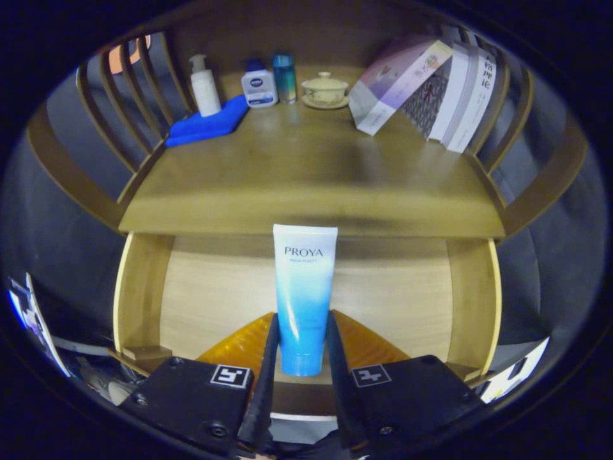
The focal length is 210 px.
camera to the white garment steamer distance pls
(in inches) I can't see the white garment steamer here.
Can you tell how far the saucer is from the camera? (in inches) 11.9 inches
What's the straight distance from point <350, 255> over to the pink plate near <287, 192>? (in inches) I'd need a view that shows the pink plate, and this one doesn't.
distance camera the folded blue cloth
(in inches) 10.7 inches
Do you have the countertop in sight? Yes
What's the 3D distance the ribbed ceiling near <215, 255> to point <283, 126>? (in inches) No ribbed ceiling in view, so I can't say.
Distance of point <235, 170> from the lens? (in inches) 9.4 inches
